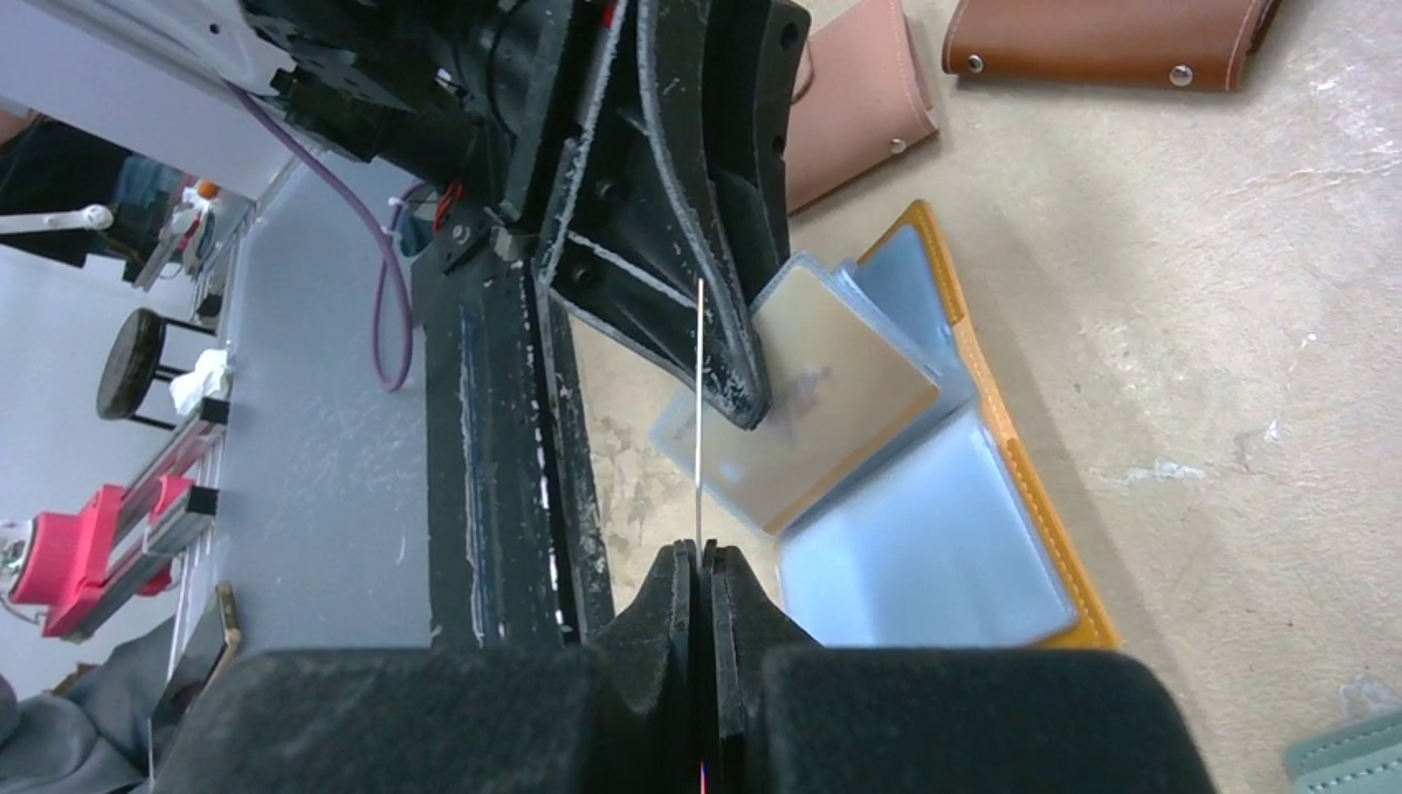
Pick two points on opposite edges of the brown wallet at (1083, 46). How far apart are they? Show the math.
True size: about 10.4 cm
Endpoints: (943, 46), (1258, 46)
Apparent size = 1258 - 943 = 315 px
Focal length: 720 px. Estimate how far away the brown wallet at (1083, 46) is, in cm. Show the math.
Depth = focal length * true size / apparent size = 720 * 10.4 / 315 = 23.8 cm
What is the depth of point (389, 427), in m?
0.534
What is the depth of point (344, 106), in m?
0.462
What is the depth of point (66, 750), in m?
0.847
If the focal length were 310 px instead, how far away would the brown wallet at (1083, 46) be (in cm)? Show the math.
Depth = focal length * true size / apparent size = 310 * 10.4 / 315 = 10.2 cm
